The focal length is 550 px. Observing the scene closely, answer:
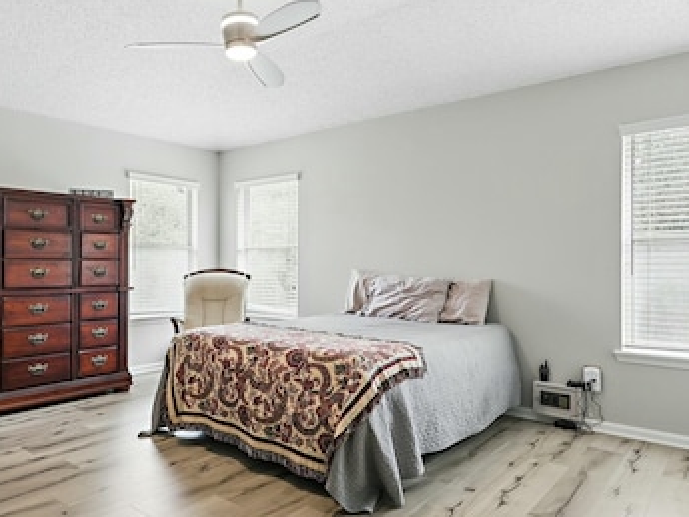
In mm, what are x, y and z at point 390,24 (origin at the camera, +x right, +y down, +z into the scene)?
(232, -1323, 3229)

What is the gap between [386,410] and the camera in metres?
2.70

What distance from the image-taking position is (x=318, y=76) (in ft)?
13.2

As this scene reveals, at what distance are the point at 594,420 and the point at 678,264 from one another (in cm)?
115

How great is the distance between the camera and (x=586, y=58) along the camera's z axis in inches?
152

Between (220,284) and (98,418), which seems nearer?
(98,418)

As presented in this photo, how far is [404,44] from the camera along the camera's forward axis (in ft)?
11.5

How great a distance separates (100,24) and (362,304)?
291cm

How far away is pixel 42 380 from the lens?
13.0ft

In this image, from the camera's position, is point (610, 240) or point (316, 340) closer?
point (316, 340)

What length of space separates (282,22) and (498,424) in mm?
3067

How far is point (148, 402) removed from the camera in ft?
14.0

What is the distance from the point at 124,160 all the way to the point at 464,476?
4.16 m

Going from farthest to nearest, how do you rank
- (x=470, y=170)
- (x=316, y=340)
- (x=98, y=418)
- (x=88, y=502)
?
1. (x=470, y=170)
2. (x=98, y=418)
3. (x=316, y=340)
4. (x=88, y=502)

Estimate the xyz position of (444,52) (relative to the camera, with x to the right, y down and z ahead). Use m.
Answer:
(0.60, -1.31, 3.68)

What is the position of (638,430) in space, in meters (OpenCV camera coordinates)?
(1.85, 1.12, 3.84)

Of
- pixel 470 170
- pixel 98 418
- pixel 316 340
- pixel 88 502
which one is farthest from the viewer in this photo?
pixel 470 170

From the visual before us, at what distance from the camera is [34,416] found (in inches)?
146

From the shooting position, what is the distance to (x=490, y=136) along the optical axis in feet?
14.7

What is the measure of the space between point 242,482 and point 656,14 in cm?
330

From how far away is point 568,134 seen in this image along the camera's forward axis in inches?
164

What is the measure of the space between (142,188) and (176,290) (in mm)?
1149

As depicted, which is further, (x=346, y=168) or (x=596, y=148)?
(x=346, y=168)
